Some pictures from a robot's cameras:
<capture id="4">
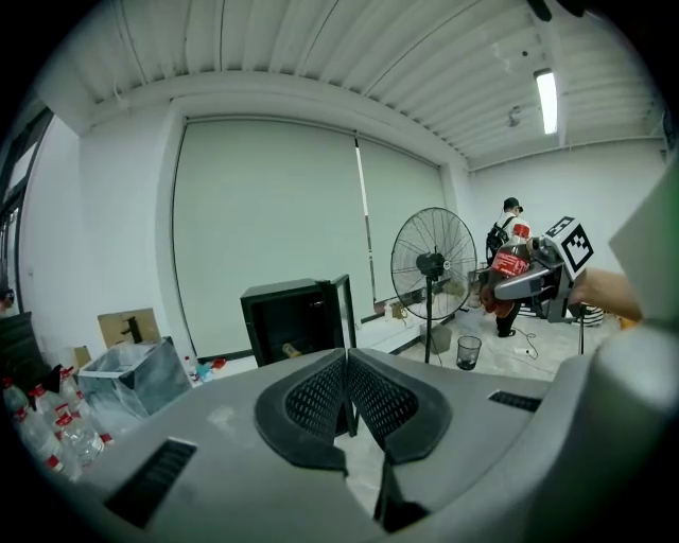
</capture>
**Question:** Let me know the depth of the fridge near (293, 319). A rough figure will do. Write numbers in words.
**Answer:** Ninety-four centimetres

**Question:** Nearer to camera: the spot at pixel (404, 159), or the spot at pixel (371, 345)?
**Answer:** The spot at pixel (371, 345)

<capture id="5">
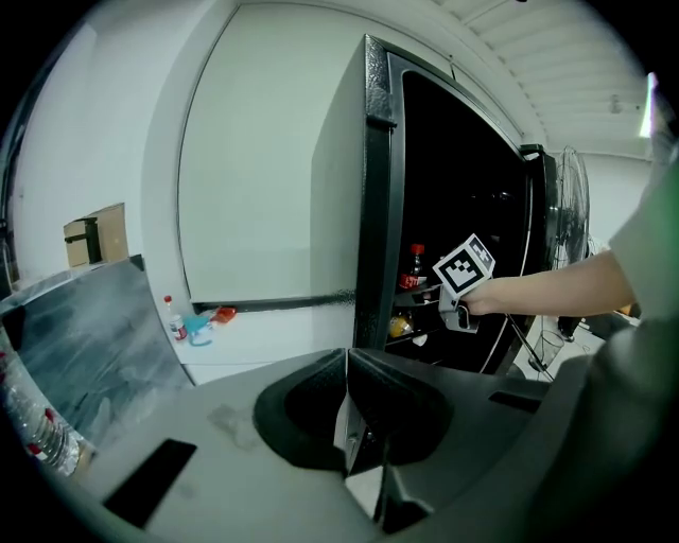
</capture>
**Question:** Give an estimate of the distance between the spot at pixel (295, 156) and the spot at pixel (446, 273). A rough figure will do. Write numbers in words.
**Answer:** Seventy-four centimetres

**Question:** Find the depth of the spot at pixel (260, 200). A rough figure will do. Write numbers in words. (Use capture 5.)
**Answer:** Sixty-two centimetres

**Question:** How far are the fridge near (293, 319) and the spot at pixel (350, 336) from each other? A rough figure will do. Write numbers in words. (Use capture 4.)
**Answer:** Thirty-seven centimetres

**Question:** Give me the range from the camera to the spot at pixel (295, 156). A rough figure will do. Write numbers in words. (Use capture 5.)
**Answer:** Sixty-one centimetres

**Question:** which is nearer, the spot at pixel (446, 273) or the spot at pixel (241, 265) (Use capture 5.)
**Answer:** The spot at pixel (446, 273)

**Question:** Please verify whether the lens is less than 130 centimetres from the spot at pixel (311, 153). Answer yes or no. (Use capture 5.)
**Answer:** Yes

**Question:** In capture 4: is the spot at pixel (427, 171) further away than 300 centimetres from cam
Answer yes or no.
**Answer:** No

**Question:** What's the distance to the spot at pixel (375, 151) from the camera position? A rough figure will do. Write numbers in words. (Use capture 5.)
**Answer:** Nine centimetres

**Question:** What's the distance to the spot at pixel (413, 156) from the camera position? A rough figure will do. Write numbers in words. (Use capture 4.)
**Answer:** One hundred ninety-four centimetres

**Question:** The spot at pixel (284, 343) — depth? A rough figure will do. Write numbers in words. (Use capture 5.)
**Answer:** Sixty-three centimetres

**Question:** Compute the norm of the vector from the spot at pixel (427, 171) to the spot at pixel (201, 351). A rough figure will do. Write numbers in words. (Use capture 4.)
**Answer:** Three hundred fifty-one centimetres

